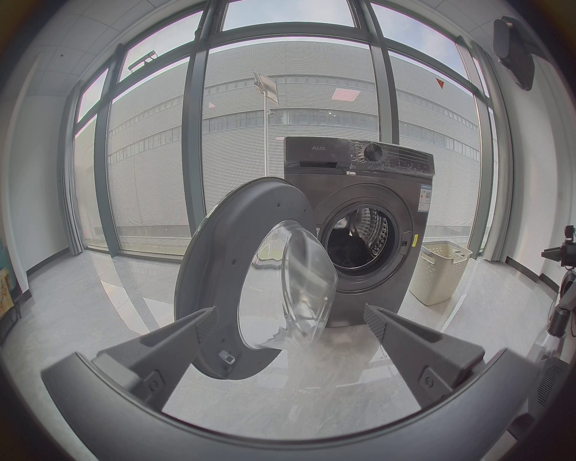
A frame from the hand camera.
Operator: Looking at this photo, is the surface at x=233, y=353 or the surface at x=174, y=103 farther from where the picture was taken?
Robot: The surface at x=174, y=103.
Operator: Give me the range from the camera to the surface at x=179, y=241. I need it in cm.
Robot: 129.4 cm.
Operator: How far from the camera would you say the surface at x=155, y=255 is? I need it in cm.
Robot: 132.4 cm.
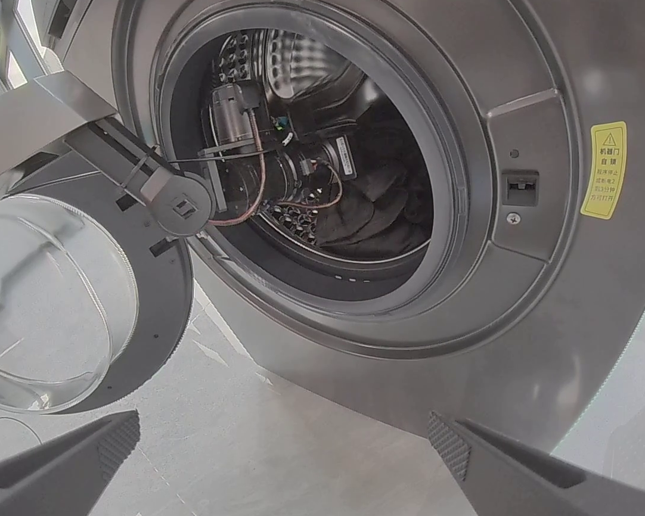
Operator: Looking at this photo, is the surface at x=428, y=73 or the surface at x=380, y=249 farther from where the picture was taken?
Robot: The surface at x=380, y=249.
Operator: Give me the range from the camera to the surface at x=259, y=261. I need it in cm.
Robot: 39.9 cm.
Operator: How far from the camera would you say the surface at x=242, y=257 is? I need it in cm.
Robot: 39.7 cm.
